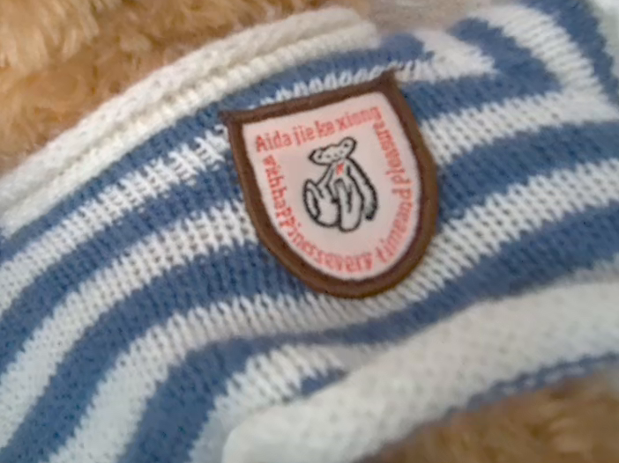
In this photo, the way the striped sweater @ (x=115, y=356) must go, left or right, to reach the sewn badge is right.
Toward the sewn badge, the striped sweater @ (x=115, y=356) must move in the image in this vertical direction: up.
